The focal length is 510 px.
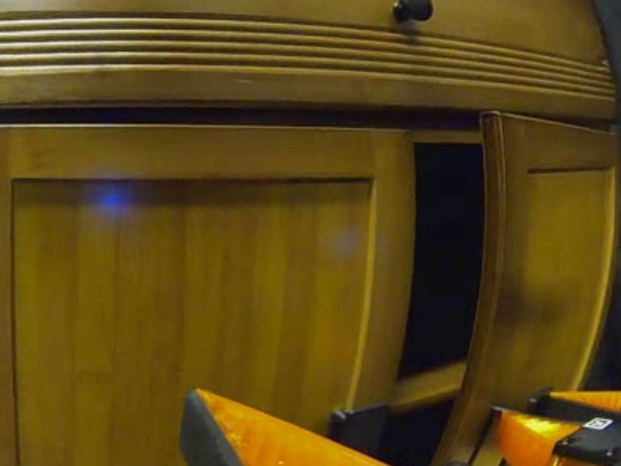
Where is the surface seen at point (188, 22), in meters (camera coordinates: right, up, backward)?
(-0.059, 0.130, -0.246)

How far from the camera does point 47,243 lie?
22.7 centimetres

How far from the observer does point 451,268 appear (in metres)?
0.364

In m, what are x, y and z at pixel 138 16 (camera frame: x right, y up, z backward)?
(-0.084, 0.132, -0.234)

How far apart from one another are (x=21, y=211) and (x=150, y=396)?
141 millimetres

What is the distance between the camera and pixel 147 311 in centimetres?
25.7

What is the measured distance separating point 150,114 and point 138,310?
119 mm

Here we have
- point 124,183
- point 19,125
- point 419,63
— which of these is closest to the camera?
point 19,125

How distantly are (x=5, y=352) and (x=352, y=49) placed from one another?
28.1 centimetres

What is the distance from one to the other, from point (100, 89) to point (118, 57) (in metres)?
0.023

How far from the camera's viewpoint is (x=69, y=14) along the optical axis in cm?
21.7

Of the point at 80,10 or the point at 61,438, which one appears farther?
the point at 61,438

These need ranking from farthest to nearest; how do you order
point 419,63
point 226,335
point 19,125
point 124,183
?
point 419,63, point 226,335, point 124,183, point 19,125

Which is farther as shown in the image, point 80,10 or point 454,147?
point 454,147

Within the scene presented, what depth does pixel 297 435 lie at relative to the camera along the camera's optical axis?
13.4 centimetres

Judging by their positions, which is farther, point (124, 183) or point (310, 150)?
point (310, 150)

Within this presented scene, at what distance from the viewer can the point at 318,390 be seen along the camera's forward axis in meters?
0.317

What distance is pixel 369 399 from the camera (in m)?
0.336

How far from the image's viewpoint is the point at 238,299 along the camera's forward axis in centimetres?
28.0

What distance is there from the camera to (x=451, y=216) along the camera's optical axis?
35.5 cm

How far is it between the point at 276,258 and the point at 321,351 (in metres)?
0.077

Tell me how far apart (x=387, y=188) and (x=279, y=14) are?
134mm

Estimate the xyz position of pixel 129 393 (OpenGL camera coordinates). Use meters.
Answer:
(-0.093, -0.106, -0.260)
